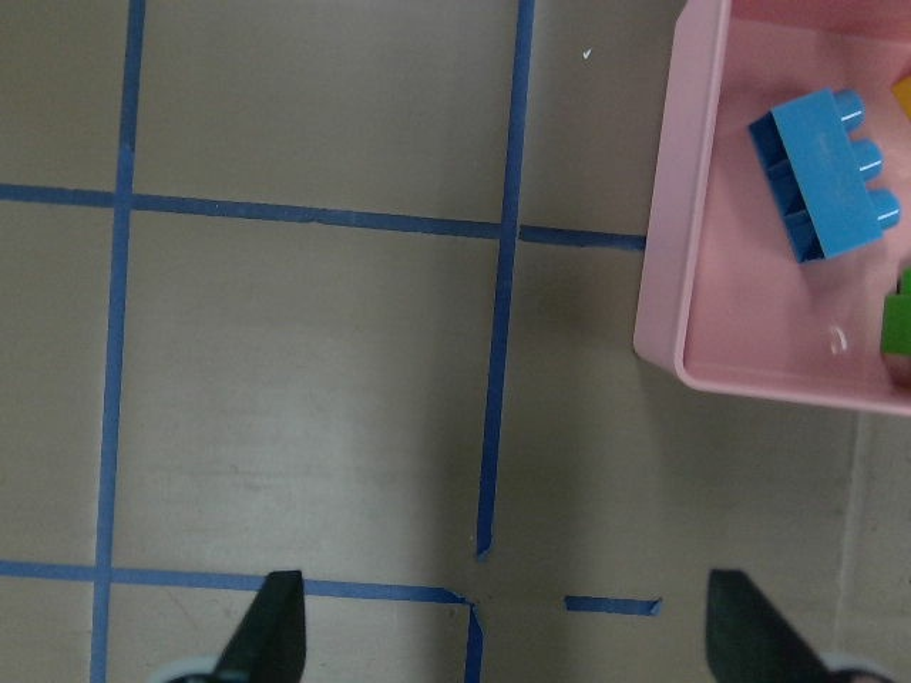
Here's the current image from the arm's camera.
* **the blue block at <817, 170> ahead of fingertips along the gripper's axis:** 24 cm.
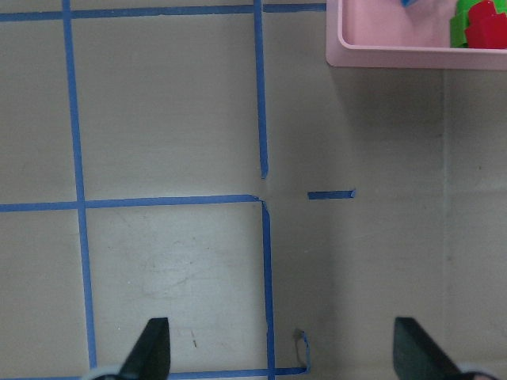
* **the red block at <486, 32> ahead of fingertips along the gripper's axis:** 28 cm.
